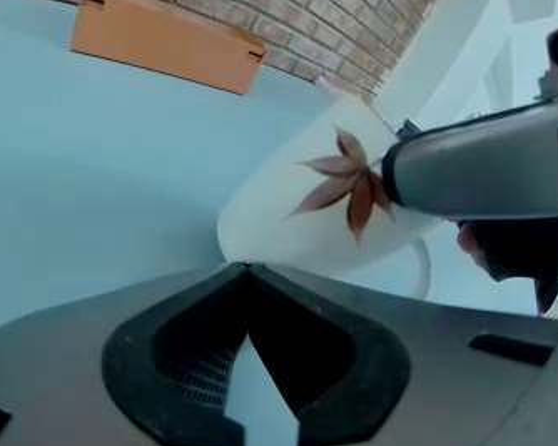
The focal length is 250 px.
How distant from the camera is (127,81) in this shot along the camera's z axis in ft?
0.657

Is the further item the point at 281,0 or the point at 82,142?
the point at 281,0

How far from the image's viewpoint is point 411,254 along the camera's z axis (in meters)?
0.278

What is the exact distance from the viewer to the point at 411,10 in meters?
0.626

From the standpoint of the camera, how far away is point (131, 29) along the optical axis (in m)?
0.184

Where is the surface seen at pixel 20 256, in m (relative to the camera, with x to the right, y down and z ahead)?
(-0.112, 0.024, 0.082)

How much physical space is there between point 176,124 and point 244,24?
42.5 cm

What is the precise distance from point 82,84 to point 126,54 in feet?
0.267

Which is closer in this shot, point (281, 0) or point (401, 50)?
point (281, 0)

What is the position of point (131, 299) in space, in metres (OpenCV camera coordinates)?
(-0.048, 0.028, 0.078)

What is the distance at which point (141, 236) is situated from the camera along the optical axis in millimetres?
127

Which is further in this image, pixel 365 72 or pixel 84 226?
pixel 365 72

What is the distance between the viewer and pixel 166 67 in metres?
0.241

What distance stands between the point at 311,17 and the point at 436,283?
0.628 metres

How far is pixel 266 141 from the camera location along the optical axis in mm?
274

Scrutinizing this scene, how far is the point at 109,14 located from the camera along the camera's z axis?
0.160m

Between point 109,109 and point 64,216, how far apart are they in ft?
0.374

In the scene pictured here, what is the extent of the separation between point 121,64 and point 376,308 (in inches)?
12.48

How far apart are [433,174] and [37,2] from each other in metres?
0.545

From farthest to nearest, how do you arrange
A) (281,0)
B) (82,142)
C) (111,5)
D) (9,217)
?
(281,0), (111,5), (82,142), (9,217)

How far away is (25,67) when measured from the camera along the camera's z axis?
12.6 cm

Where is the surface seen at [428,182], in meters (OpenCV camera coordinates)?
(0.045, -0.010, 0.072)

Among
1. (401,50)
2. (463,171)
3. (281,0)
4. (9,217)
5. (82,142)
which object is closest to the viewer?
(463,171)
